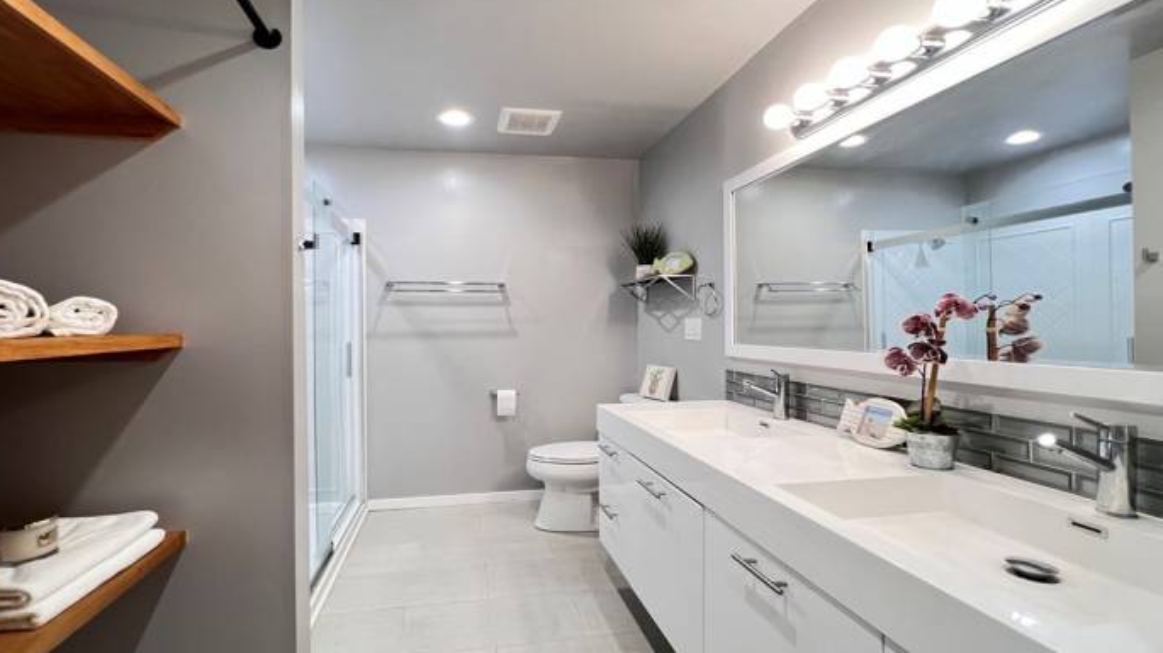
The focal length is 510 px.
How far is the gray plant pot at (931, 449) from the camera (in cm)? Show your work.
Endpoints: (906, 448), (956, 448)
True span ≈ 12.1 cm
Span in pixels = 956 - 906 = 50 px
Depth = focal length · true span / span in pixels = 510 · 12.1 / 50 = 123.4 cm
